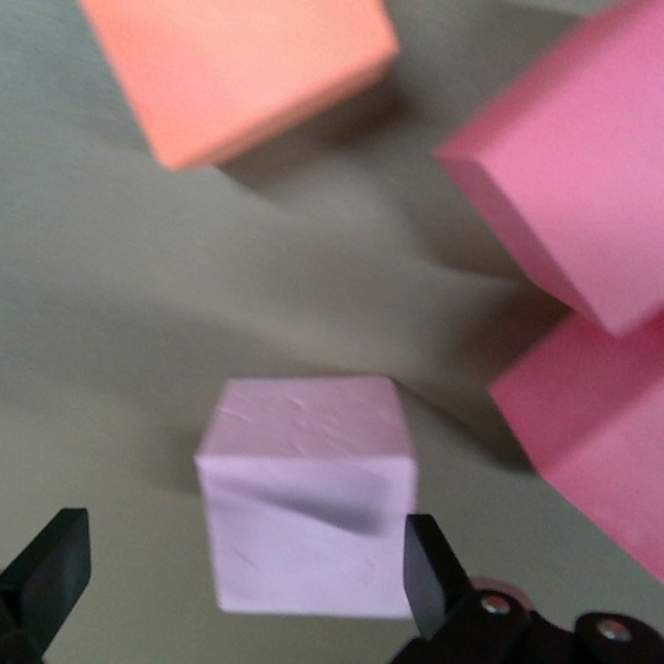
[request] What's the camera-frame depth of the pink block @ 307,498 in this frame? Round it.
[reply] The depth is 16cm.
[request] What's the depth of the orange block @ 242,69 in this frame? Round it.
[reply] The depth is 13cm.
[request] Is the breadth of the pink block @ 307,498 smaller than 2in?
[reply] Nope.
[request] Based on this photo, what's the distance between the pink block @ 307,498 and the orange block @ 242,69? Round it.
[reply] 12cm or so.
